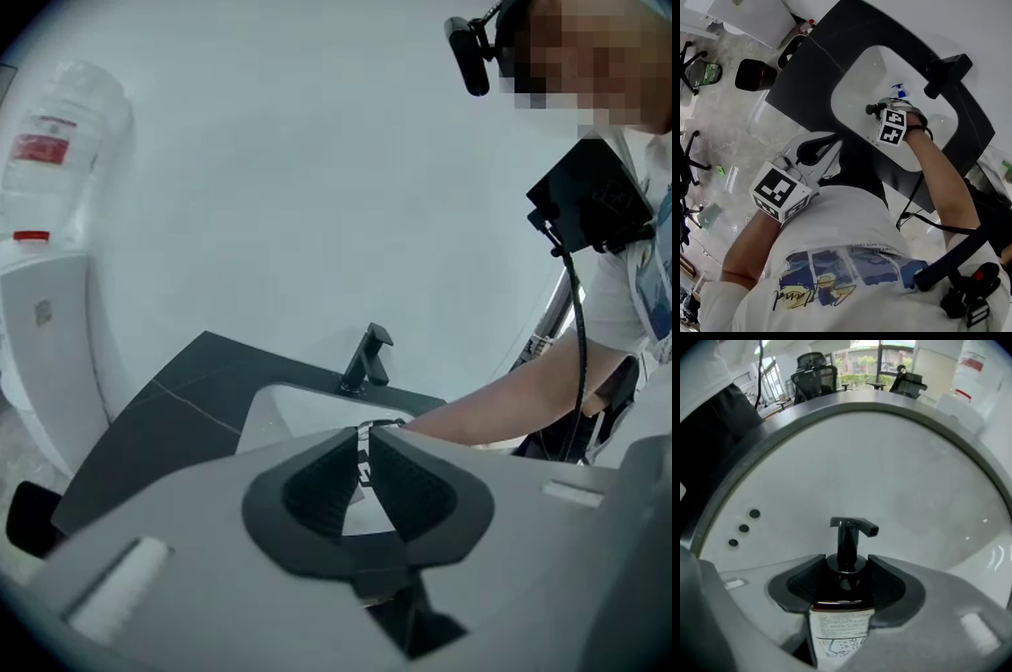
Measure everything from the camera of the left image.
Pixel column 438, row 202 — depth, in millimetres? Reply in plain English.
Pixel column 438, row 202 appears at a camera distance of 384 mm.
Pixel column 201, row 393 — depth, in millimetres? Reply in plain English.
Pixel column 201, row 393 appears at a camera distance of 333 mm.
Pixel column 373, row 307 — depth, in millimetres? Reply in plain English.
Pixel column 373, row 307 appears at a camera distance of 488 mm.
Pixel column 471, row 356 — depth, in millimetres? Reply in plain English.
Pixel column 471, row 356 appears at a camera distance of 574 mm.
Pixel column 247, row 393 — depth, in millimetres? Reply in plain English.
Pixel column 247, row 393 appears at a camera distance of 384 mm.
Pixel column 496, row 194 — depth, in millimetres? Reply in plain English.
Pixel column 496, row 194 appears at a camera distance of 366 mm.
